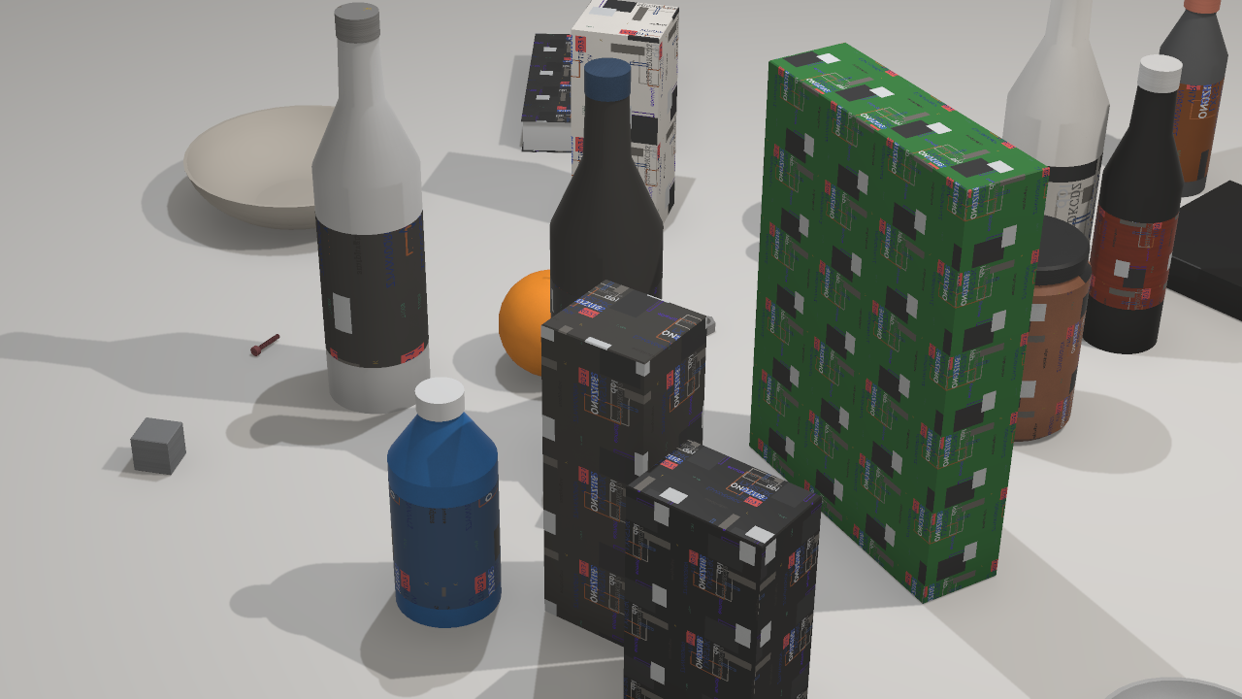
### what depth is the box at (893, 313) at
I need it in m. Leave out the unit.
1.29

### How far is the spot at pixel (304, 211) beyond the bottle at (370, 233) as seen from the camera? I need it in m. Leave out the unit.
0.25

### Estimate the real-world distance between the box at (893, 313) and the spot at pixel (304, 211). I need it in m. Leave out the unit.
0.60

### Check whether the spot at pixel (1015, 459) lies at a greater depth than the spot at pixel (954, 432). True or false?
true

